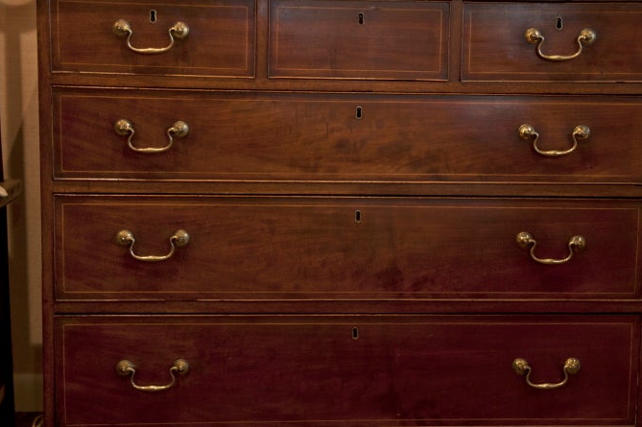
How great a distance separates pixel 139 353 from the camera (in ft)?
5.76

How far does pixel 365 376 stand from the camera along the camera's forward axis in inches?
69.7

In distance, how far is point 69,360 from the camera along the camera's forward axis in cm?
175

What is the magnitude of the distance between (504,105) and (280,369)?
0.67m

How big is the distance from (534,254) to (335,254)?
1.26 ft

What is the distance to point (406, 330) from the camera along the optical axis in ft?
5.78

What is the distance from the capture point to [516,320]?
1.76m

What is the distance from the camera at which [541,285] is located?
1744 millimetres

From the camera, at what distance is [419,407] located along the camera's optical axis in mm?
1780

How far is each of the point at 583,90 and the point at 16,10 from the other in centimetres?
138

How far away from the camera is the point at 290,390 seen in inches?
69.8

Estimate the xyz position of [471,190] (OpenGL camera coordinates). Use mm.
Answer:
(287, 44, -1712)

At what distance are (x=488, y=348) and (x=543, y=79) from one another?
533mm

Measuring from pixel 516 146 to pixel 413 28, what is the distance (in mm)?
296

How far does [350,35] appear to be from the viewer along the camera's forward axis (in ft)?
5.50

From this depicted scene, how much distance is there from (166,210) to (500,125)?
0.65m

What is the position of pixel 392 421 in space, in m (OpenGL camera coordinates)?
(0.14, -0.41, -1.78)

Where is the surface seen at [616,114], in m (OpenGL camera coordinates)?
(0.56, 0.19, -1.69)
